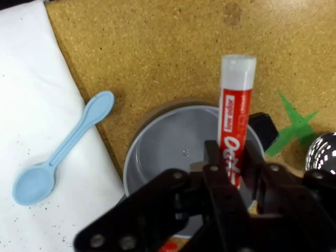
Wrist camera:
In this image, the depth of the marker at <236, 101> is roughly 139 mm.
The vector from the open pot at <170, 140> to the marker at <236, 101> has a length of 136 mm.
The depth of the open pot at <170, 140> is 268 mm.
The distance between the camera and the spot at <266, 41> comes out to 252 mm.
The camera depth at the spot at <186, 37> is 245 mm.
